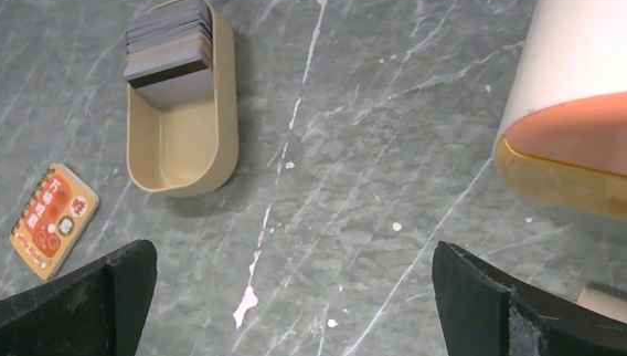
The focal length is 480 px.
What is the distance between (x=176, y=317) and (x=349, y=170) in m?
0.214

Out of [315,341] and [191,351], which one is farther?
[191,351]

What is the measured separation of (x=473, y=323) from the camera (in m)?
0.110

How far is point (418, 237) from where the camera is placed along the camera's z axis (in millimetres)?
378

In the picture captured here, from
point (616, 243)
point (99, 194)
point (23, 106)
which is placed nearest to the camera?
point (616, 243)

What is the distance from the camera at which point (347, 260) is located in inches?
15.60

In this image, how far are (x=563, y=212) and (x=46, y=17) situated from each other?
2.049ft

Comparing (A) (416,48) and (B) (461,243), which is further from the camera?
(A) (416,48)

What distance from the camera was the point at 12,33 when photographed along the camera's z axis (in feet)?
2.056

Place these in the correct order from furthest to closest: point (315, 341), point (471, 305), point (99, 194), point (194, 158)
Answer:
point (99, 194), point (194, 158), point (315, 341), point (471, 305)

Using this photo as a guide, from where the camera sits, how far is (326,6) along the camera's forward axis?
1.491 feet

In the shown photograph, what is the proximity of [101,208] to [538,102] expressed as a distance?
45.9 centimetres

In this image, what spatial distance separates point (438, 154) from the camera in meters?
0.386

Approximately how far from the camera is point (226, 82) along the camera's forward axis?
44.7 cm

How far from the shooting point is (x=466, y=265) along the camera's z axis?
116 mm

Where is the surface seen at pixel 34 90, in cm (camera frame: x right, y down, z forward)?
(-34.3, -10.8, 58.8)

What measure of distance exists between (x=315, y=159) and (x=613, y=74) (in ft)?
0.969

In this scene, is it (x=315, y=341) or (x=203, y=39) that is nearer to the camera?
(x=315, y=341)

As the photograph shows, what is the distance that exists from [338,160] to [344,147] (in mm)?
13

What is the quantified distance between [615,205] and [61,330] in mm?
231

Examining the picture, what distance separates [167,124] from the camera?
495 millimetres

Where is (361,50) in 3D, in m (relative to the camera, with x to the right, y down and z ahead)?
(0.043, -0.113, 0.431)

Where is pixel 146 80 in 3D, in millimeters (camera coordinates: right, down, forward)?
(-159, -93, 458)
